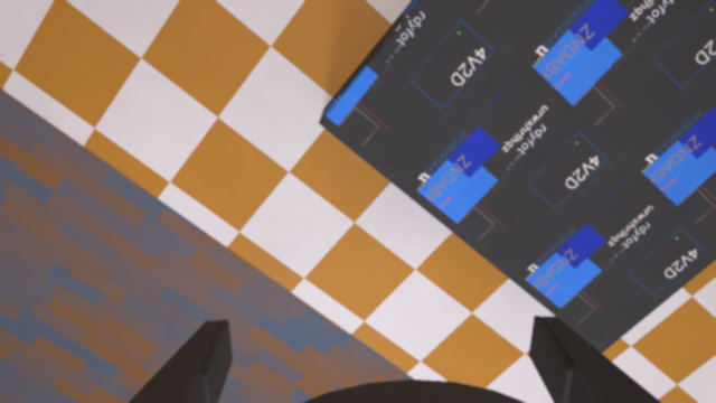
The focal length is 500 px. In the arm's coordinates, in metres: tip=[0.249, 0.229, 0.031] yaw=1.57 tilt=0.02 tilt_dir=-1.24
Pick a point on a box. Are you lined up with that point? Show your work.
Box: at (553, 142)
Spot straight below the gripper: (372, 217)
Offset right in the image ≈ 0.073 m
Offset up in the image ≈ 0.048 m
Image right, in the arm's axes = (cos(yaw), sin(yaw)) = (cos(1.57), sin(1.57)) = (0.001, 1.000)
Image up, in the arm's axes = (-sin(yaw), cos(yaw)) = (-1.000, 0.001)
Move = offset right × image right + offset up × image up = 0.073 × (0.001, 1.000) + 0.048 × (-1.000, 0.001) = (-0.048, 0.073) m
New position = tip + move = (0.249, 0.229) + (-0.048, 0.073) = (0.201, 0.302) m
Distance to move = √((-0.048)² + 0.073²) = 0.087 m
Lined up (within 0.02 m)? 0.087 ≥ 0.02, so no
